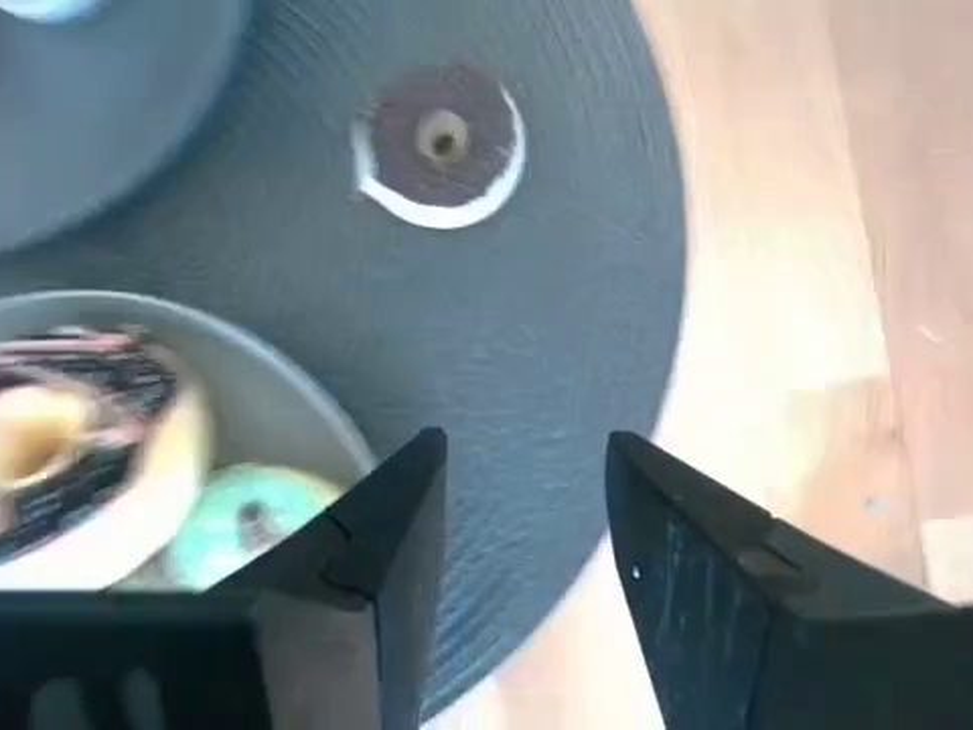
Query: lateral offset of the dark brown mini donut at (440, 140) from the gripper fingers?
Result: It's 2.0 centimetres left.
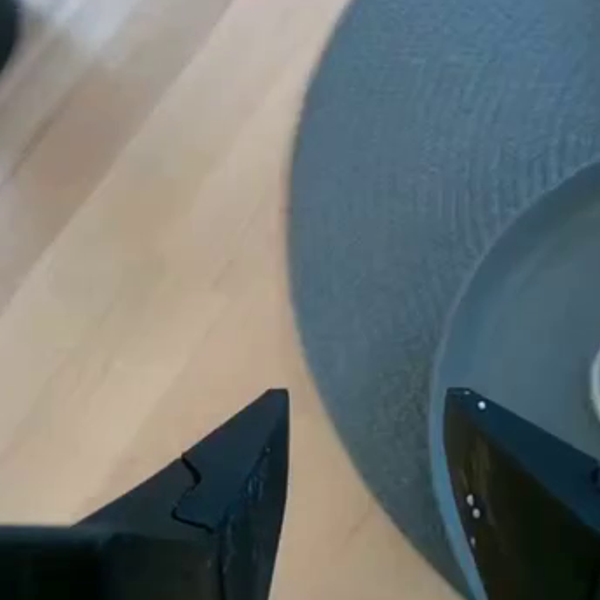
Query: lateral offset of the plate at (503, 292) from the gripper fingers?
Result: It's 6.0 centimetres right.
